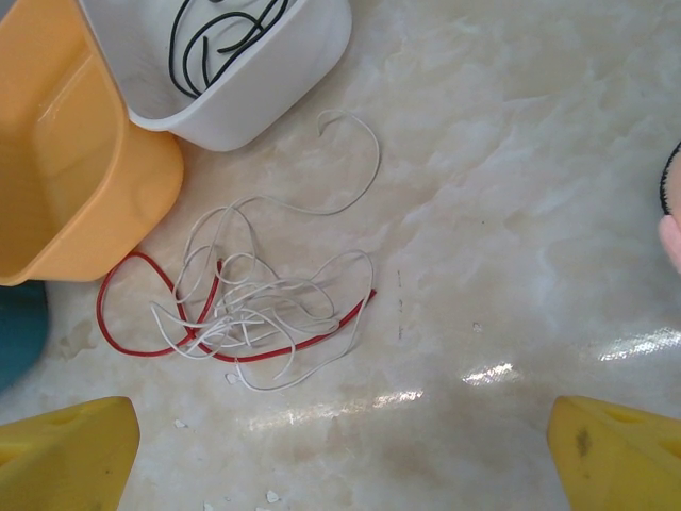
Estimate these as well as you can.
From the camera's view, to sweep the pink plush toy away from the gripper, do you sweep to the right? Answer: yes
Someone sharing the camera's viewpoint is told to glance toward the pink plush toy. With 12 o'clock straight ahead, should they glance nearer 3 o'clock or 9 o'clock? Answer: 3 o'clock
